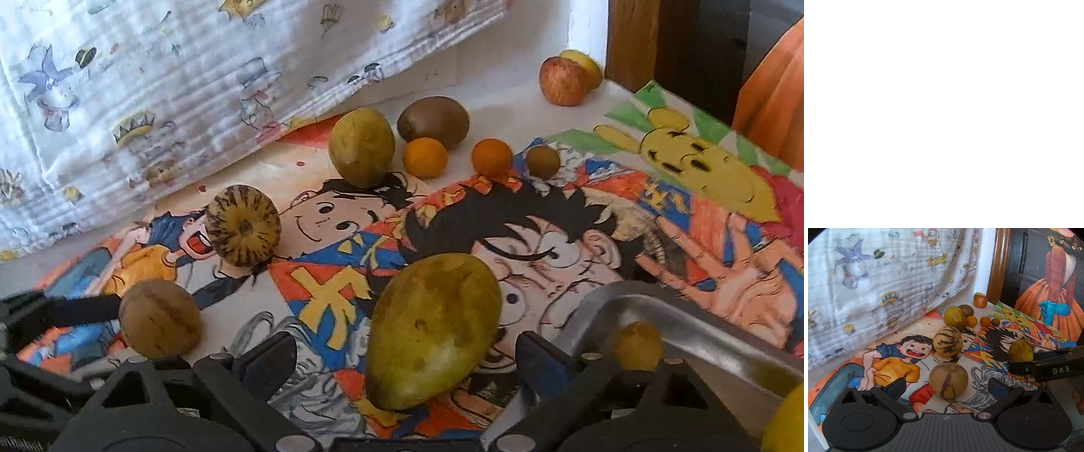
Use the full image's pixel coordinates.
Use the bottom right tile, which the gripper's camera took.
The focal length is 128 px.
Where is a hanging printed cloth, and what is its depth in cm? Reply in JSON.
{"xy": [885, 280], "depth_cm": 14.8}
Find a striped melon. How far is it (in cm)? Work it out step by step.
Pixel: (947, 341)
Endpoints: (947, 357), (949, 326)
Size in pixels = √((949 - 947)² + (357 - 326)²) = 31 px
Physical size ≈ 5.1 cm
Depth = focal length × physical size / size in pixels = 128 × 5.1 / 31 = 21.1 cm
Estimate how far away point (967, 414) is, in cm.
6.1
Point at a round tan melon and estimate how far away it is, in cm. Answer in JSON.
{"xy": [948, 379], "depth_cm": 13.5}
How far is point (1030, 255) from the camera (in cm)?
50.5
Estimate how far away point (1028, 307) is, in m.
0.68
